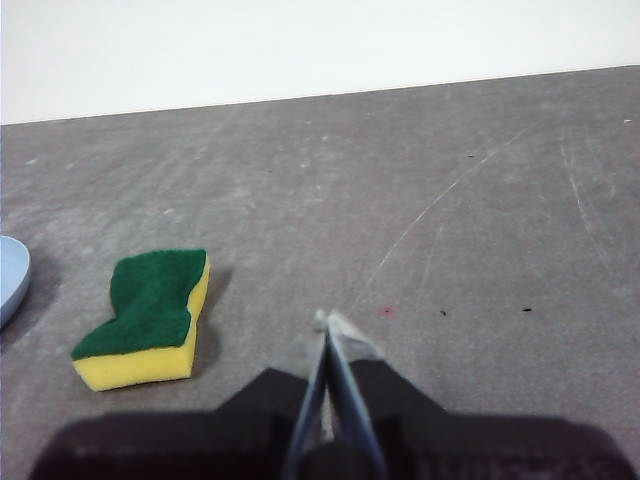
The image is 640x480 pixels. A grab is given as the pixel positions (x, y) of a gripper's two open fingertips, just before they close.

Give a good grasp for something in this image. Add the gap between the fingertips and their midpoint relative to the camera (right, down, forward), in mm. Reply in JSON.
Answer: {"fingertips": [[96, 324], [217, 316]], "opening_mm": 87, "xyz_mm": [-119, 57, 313]}

